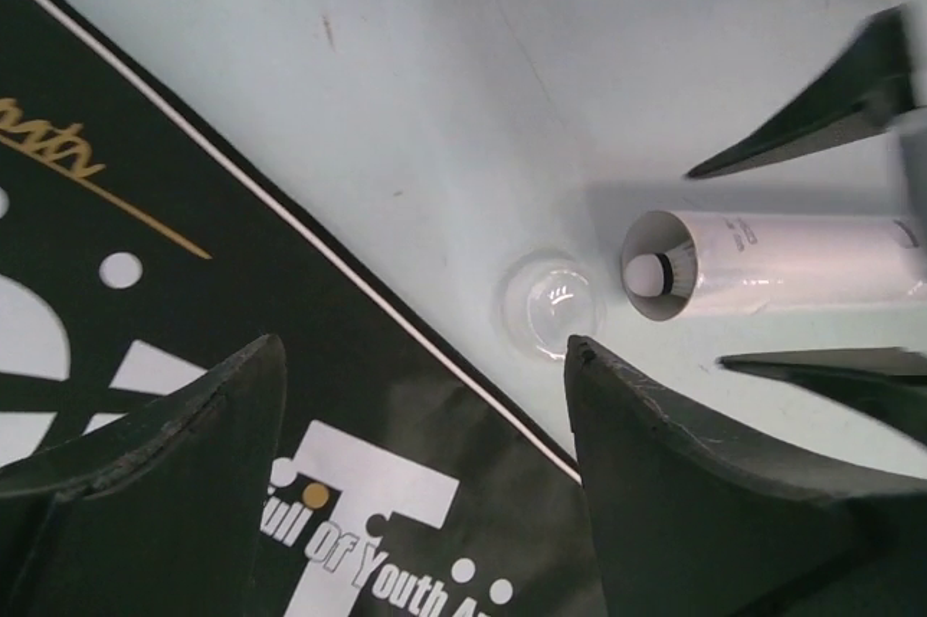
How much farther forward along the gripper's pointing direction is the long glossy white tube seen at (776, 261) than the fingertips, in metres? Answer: About 0.150 metres, forward only.
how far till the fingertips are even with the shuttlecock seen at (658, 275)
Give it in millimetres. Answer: Around 152 millimetres to go.
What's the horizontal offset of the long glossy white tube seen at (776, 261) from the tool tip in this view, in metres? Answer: Estimate: 0.202 metres right.
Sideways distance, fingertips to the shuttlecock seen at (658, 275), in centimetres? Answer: Around 13.8 centimetres right.
